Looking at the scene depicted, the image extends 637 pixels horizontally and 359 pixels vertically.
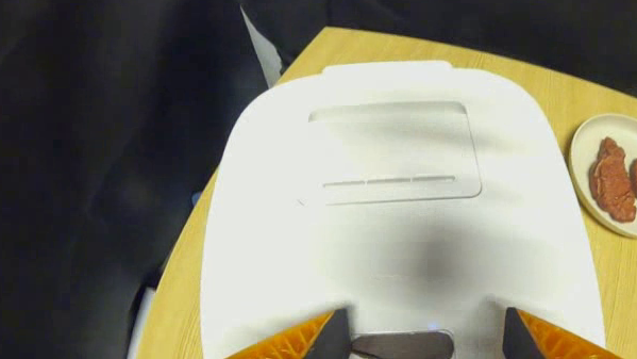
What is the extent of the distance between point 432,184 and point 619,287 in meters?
0.287

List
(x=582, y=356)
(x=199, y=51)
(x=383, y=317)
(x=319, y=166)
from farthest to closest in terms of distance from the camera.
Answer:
(x=199, y=51), (x=319, y=166), (x=383, y=317), (x=582, y=356)

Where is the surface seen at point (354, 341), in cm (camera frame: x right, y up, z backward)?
(1.3, -9.3, -15.6)

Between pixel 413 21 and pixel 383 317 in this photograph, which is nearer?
pixel 383 317

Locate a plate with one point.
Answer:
(629, 176)

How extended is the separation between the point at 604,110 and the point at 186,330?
728 millimetres

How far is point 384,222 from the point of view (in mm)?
184

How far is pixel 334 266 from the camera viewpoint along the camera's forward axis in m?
0.177

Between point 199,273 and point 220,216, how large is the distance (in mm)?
269

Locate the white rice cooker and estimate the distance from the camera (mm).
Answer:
(395, 225), 181 mm

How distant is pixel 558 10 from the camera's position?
384 millimetres

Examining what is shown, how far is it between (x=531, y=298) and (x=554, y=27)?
541 mm

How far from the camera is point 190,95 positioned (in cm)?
86.0

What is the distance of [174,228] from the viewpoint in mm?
1032

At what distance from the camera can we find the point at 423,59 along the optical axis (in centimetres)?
54.2

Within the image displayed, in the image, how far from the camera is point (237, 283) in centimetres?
18.4

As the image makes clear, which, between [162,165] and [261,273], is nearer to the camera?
[261,273]

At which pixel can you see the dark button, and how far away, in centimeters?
[403, 347], 14.6 centimeters

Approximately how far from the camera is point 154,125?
0.790 m

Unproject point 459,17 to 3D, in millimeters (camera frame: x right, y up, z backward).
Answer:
(244, 356, -539)
